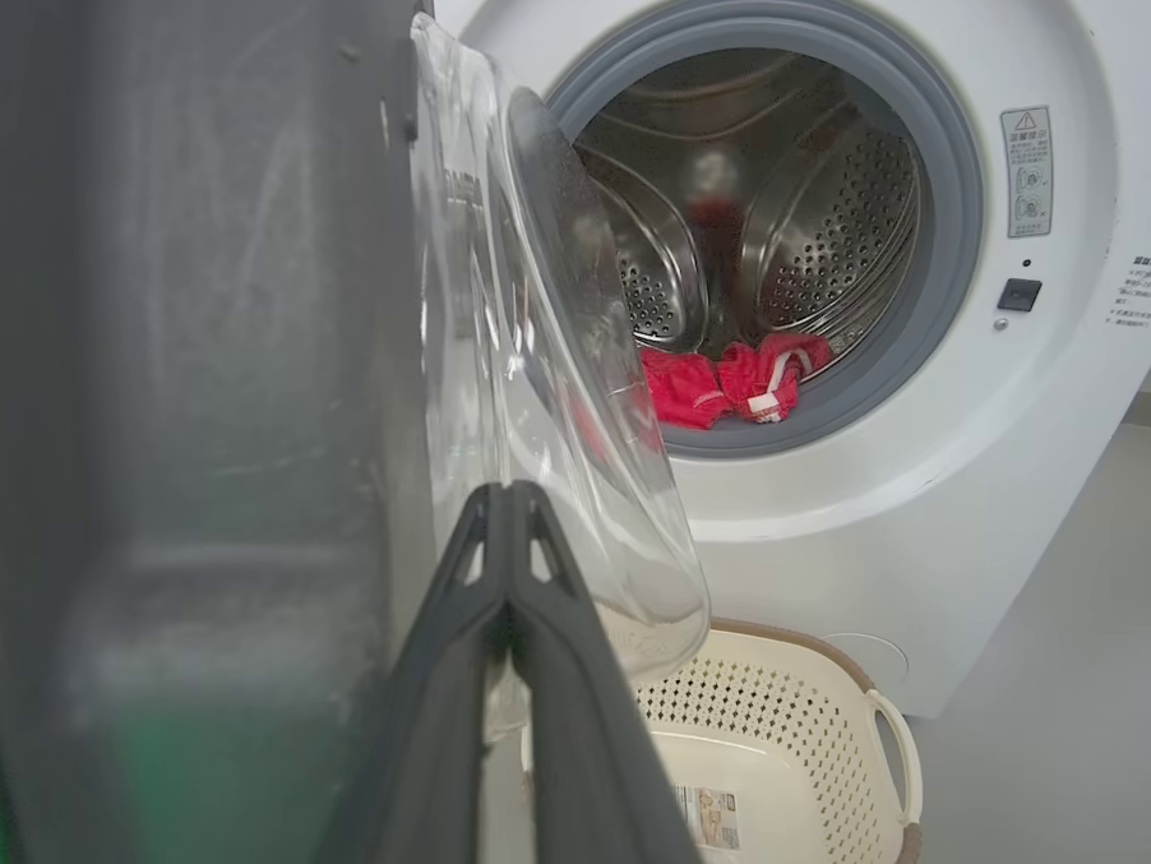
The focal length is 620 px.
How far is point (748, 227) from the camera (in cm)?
75.4
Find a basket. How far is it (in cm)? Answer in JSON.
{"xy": [762, 725], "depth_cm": 59.5}
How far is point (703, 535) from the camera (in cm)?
54.9
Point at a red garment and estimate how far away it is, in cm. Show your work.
Position in the image: (688, 400)
Opposite edges: (671, 353), (701, 429)
Size in pixels = sqrt((701 - 671)^2 + (429 - 353)^2) = 82 px
Real size ≈ 7.6 cm
Depth = focal length * real size / size in pixels = 620 * 7.6 / 82 = 57.5 cm
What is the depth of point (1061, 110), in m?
0.352
